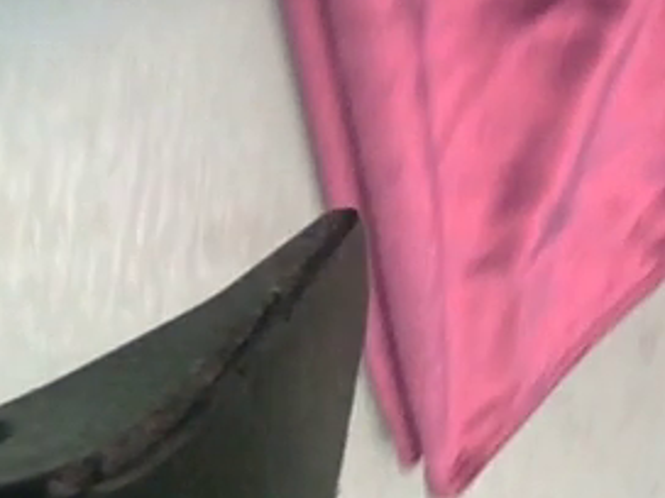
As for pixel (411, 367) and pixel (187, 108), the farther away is pixel (411, 367).
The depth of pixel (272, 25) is 19.2 cm.
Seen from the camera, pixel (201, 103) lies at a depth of 19.1 cm.
